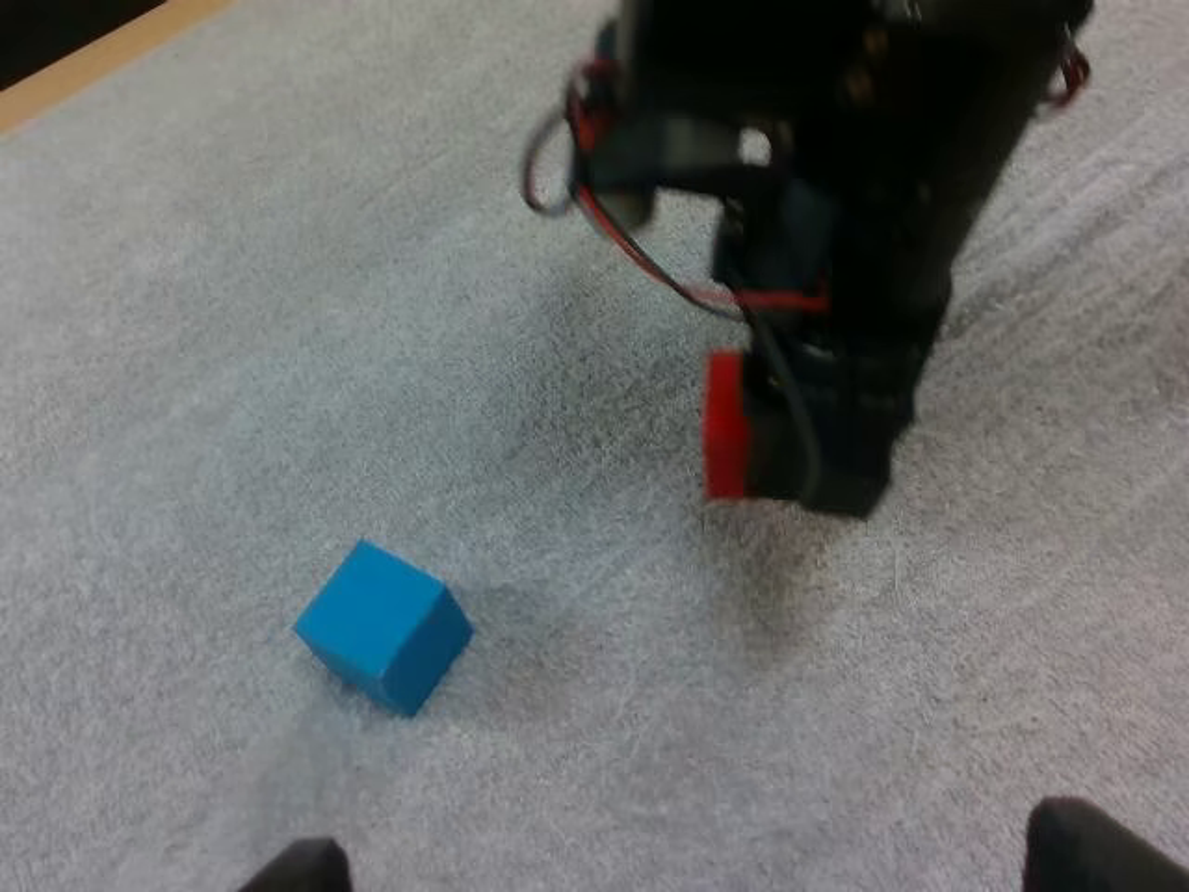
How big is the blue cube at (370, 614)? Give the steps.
Physical span: about 3.9 cm
Edge pixels: (328, 582), (445, 670)
Apparent span = sqrt((445 - 328)^2 + (670 - 582)^2) = 146 px
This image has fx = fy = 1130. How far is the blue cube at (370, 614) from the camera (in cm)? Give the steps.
Distance from the camera = focal length * physical span / apparent span = 1130 * 3.9 / 146 = 30.2 cm
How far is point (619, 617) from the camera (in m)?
0.31
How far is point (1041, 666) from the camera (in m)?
0.29
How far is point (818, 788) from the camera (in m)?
0.28
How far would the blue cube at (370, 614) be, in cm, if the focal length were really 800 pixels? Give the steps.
Distance from the camera = focal length * physical span / apparent span = 800 * 3.9 / 146 = 21.4 cm
